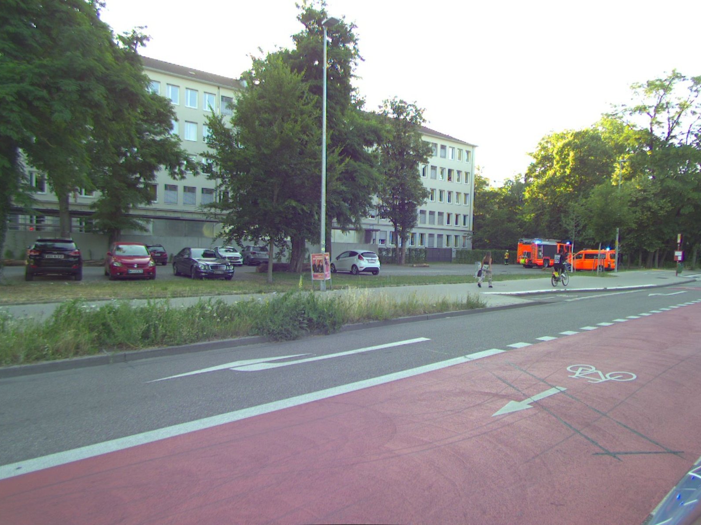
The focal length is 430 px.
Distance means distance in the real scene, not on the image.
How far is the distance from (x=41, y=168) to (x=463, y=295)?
15.3 metres

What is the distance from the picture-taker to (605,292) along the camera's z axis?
60.4 ft

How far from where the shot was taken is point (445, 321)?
1011 centimetres

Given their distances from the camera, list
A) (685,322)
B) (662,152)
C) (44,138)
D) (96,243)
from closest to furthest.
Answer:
(685,322), (44,138), (96,243), (662,152)

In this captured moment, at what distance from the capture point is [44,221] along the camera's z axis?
38.1 meters

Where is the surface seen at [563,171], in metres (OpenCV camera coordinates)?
(28.87, -11.89, 58.55)

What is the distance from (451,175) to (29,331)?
6396 cm

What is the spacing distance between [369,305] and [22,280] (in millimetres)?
14419

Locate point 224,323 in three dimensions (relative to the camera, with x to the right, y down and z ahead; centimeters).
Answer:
(-229, 106, 793)

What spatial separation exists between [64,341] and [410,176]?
3769 cm

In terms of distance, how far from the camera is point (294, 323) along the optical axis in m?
8.38

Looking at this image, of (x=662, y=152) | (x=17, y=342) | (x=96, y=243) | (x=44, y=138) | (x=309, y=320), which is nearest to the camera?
(x=17, y=342)

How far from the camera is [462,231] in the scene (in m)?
66.8

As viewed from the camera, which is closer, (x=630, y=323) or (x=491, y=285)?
(x=630, y=323)

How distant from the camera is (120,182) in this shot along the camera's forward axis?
93.3 ft

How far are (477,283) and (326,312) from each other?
12251 millimetres

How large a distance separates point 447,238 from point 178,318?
6125 centimetres

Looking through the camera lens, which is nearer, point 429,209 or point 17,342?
point 17,342

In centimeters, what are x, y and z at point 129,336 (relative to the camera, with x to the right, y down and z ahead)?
(-340, 110, 675)

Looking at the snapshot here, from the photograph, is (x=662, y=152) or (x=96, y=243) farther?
(x=662, y=152)

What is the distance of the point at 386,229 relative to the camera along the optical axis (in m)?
58.8

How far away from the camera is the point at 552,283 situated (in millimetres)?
21058

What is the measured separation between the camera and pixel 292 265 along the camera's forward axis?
25403mm
